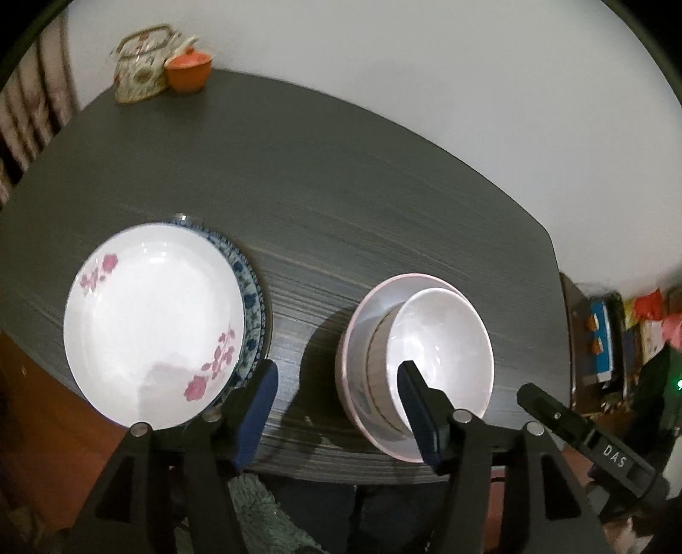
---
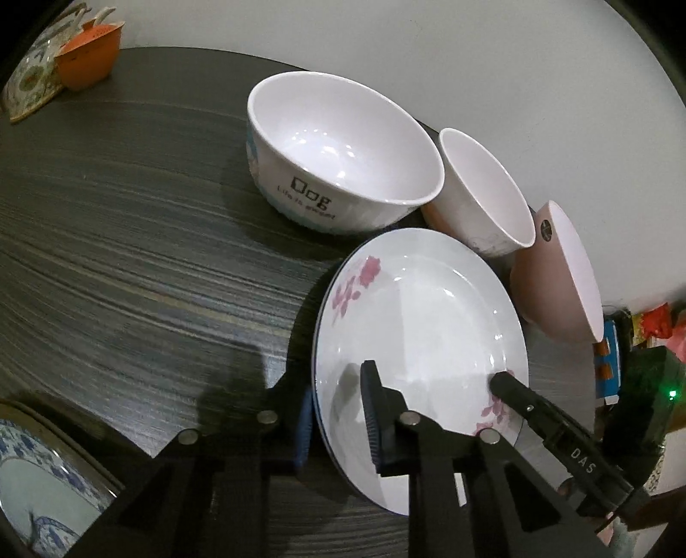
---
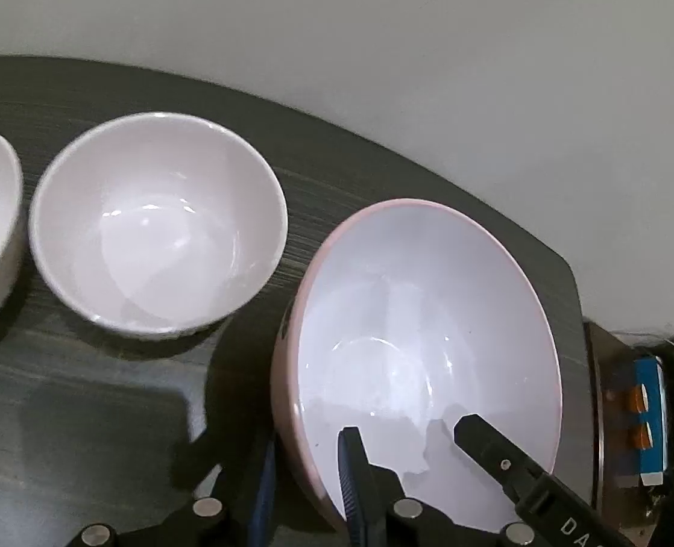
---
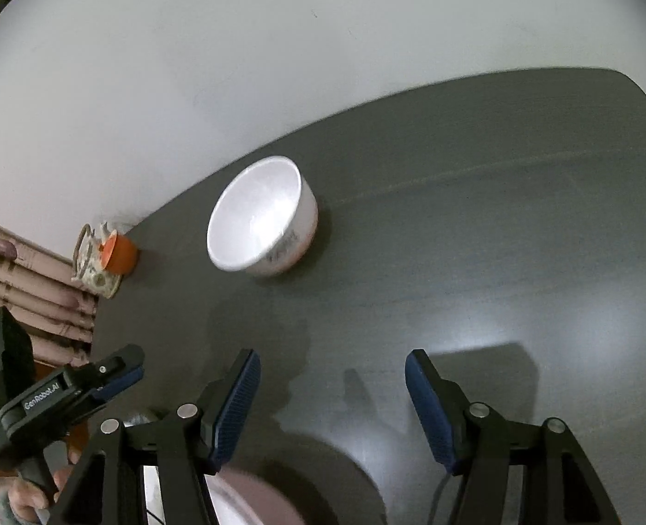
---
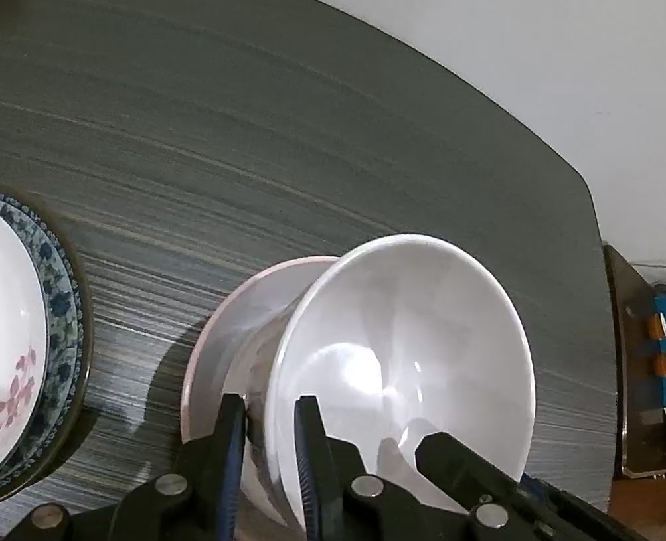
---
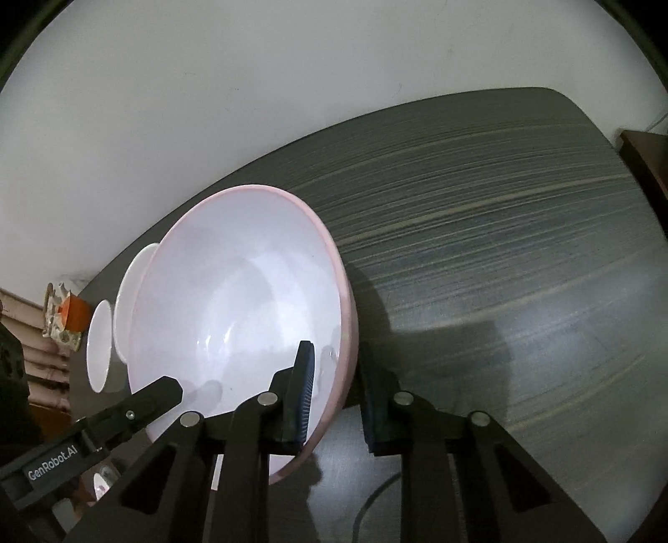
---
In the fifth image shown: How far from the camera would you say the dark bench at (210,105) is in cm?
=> 29.6 centimeters.
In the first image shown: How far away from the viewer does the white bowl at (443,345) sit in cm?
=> 21.6 centimeters.
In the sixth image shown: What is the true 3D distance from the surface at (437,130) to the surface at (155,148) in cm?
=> 30.9 centimeters.
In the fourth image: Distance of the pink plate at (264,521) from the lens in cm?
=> 11.7 centimeters.
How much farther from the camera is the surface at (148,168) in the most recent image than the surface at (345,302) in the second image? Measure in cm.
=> 11.1 centimeters.
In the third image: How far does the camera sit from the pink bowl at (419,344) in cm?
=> 20.1 centimeters.
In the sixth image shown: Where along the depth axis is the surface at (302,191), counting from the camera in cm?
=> 22.9 centimeters.
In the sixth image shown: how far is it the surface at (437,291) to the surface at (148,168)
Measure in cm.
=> 34.6 centimeters.
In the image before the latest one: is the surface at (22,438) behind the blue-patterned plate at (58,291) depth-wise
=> No.
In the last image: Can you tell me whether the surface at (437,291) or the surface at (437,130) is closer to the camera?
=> The surface at (437,291).
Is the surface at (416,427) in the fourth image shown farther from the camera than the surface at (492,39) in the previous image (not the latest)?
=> No.
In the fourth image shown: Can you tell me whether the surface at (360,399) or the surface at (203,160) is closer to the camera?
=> The surface at (360,399).
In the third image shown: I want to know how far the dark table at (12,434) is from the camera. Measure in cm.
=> 11.1 centimeters.
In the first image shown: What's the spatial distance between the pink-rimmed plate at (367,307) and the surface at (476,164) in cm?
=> 50.6 centimeters.
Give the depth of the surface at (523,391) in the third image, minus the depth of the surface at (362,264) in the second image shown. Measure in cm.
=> 4.5 centimeters.
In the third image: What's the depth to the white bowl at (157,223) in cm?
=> 17.5 centimeters.
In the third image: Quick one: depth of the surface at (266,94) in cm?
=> 27.7 centimeters.
